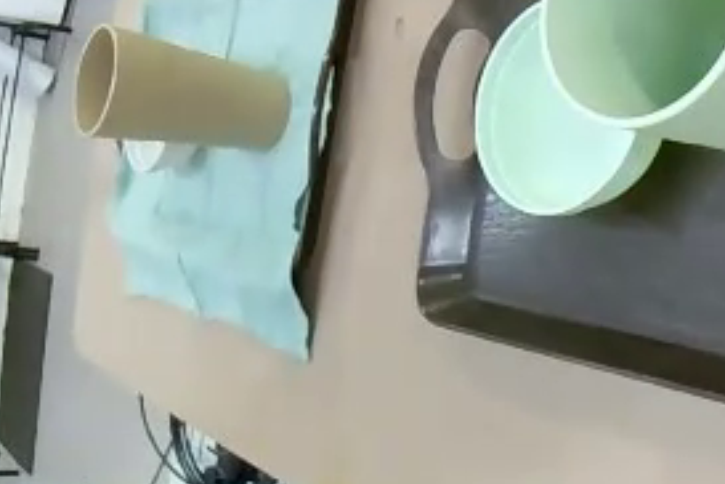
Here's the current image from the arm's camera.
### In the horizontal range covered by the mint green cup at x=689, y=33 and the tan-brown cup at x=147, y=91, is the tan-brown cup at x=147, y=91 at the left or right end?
left

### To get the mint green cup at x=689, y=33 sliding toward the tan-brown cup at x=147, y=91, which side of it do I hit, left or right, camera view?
right

